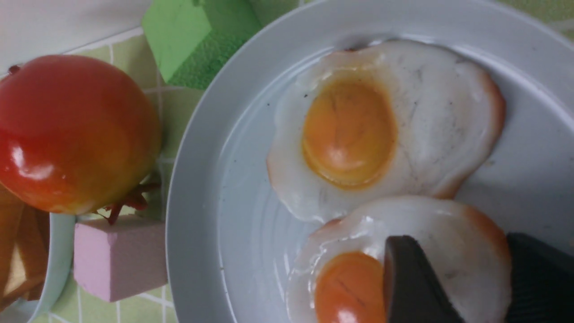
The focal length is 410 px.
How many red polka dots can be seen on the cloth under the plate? None; it's green with pale lines.
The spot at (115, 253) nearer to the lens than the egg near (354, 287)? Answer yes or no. no
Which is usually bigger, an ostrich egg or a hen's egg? An ostrich egg is much bigger than a hen's egg.
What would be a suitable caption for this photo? A black gripper reaches over a plate of fried eggs, with toy-like blocks and a round fruit nearby.
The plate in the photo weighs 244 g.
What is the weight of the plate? The plate weighs 244 g.
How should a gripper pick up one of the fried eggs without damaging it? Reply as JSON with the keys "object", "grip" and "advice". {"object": "fried egg", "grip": "gentle", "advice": "Take hold of the edge of the white, avoid pressing on the yolk, and lift slowly."}
